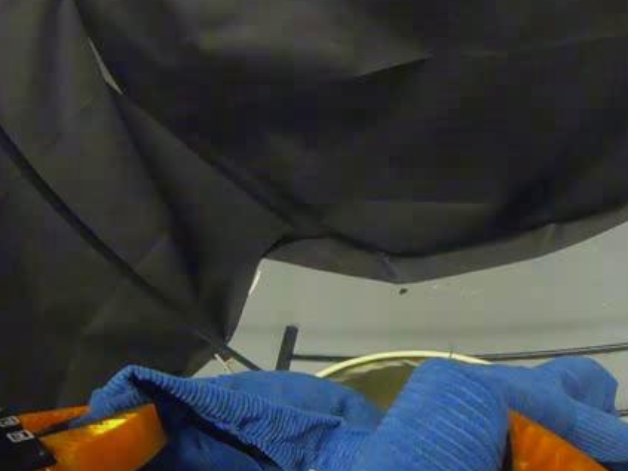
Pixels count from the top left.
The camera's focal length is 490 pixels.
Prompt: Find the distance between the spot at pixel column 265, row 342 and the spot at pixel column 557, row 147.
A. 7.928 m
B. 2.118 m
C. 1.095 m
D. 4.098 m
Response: C

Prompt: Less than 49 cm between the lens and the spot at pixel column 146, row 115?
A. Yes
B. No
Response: B

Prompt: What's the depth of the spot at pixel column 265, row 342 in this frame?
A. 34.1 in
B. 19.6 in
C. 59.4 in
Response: C

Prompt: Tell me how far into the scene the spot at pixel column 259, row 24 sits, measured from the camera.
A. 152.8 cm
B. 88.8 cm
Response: B

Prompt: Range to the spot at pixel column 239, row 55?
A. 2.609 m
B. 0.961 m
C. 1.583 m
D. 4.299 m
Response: B

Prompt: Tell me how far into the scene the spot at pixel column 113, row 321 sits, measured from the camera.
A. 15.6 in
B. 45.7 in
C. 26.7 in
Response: B

